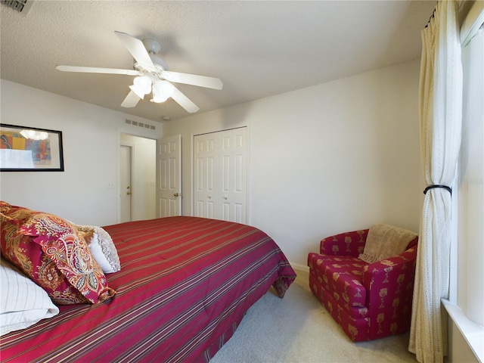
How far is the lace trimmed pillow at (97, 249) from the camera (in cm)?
106.4
